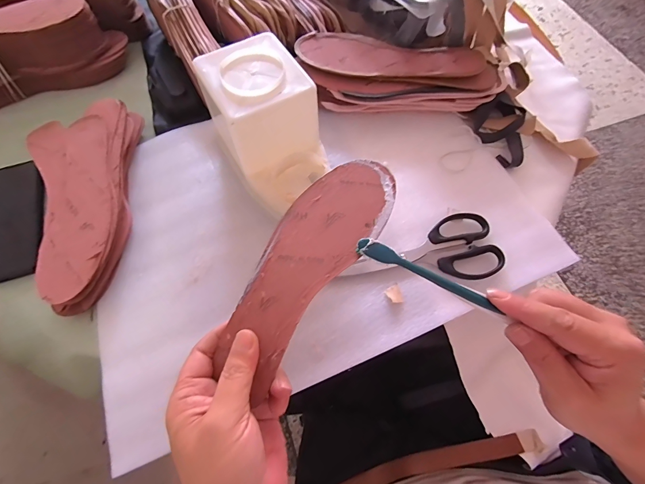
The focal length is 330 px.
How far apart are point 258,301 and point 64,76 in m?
0.51

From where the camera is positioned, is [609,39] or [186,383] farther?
[609,39]

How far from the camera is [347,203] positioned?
28.0 centimetres

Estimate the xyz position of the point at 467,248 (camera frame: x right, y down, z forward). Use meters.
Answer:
(0.161, 0.007, 0.365)

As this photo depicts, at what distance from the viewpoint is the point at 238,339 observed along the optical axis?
0.24m

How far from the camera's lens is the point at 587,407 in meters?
0.23

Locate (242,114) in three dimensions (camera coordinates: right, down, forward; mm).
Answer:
(-76, -122, 314)

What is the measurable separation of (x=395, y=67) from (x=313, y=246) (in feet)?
1.02

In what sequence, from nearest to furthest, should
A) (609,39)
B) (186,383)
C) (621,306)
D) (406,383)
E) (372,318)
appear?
1. (186,383)
2. (372,318)
3. (406,383)
4. (621,306)
5. (609,39)

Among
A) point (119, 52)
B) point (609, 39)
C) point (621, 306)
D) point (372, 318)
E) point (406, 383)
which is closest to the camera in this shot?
point (372, 318)

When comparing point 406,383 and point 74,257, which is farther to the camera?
point 406,383

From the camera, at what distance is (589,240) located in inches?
44.27

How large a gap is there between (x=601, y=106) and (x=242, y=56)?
1.72 meters

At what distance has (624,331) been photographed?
228mm

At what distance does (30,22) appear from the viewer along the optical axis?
0.44m

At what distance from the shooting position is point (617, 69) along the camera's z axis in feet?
4.91

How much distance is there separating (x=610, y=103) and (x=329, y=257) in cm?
179.8

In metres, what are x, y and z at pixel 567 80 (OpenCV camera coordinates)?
(0.377, -0.249, 0.505)

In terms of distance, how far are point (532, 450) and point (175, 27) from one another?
0.69 metres

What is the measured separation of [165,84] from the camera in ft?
1.57

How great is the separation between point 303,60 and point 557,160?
1.205ft

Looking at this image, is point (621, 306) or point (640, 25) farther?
point (640, 25)

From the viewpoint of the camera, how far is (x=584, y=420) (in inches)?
9.38
